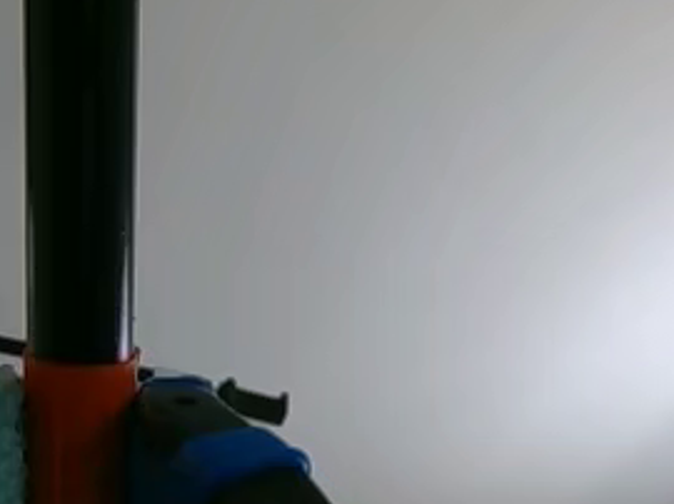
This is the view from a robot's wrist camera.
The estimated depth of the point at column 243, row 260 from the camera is 159cm.
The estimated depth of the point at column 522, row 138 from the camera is 139cm.
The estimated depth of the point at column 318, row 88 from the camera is 133cm.
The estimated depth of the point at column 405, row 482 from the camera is 211cm.
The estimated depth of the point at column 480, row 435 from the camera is 196cm.
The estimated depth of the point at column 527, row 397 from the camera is 186cm.
